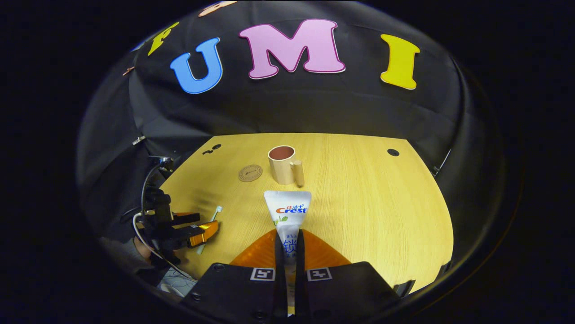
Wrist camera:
From this vantage point, how far off is the spot at (216, 74)?
=> 43.7 cm
Of the two, the spot at (306, 125) and the spot at (228, 237), which one is farther back?
=> the spot at (306, 125)
What's the camera depth reading for the spot at (310, 163)?
=> 49.4 cm
